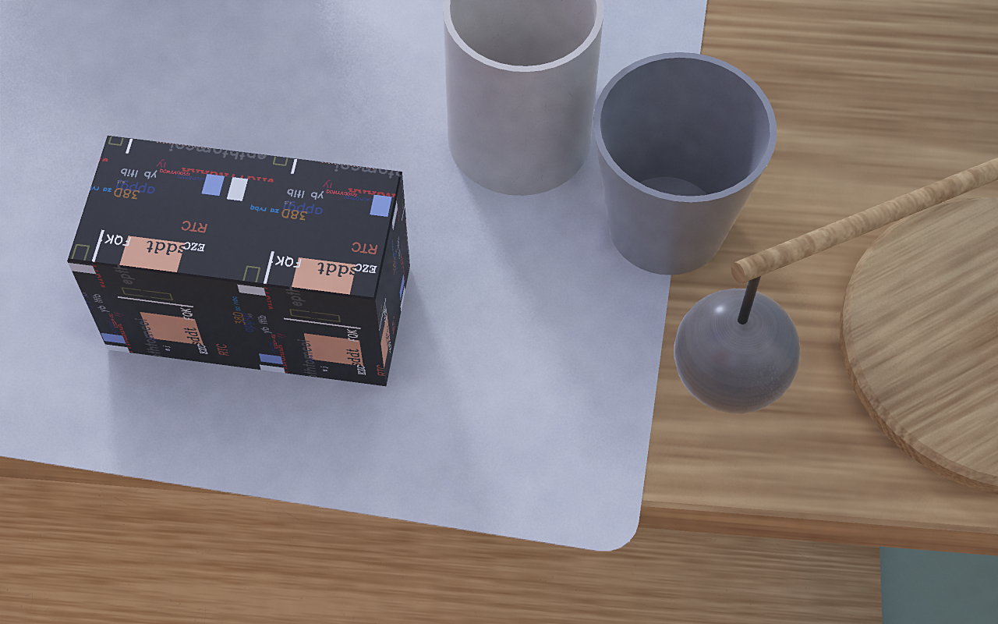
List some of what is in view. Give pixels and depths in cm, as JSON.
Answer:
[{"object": "ball", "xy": [737, 352], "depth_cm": 51.8}, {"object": "cup", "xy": [679, 152], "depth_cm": 74.4}]

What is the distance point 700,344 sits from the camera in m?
0.52

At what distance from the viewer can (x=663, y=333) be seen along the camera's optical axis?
72.3 cm

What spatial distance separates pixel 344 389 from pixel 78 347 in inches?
4.86

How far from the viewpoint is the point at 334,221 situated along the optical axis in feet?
2.15

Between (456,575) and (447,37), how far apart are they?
91.6cm

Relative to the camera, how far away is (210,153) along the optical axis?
26.43 inches

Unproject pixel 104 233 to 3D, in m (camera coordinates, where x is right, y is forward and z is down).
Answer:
(-0.163, 0.652, -0.032)

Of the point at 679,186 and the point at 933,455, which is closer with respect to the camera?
the point at 933,455

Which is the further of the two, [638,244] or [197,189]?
[638,244]

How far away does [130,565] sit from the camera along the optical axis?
5.019ft

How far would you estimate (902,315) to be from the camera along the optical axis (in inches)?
28.03

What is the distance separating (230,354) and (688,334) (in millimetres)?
251

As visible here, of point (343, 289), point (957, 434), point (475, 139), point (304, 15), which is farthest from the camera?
point (304, 15)

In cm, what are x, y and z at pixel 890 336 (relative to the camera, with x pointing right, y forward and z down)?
(17.5, 70.7, 1.1)

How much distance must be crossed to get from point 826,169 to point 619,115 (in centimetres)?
12.2

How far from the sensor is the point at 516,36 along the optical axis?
0.76 metres

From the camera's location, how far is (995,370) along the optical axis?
2.292ft
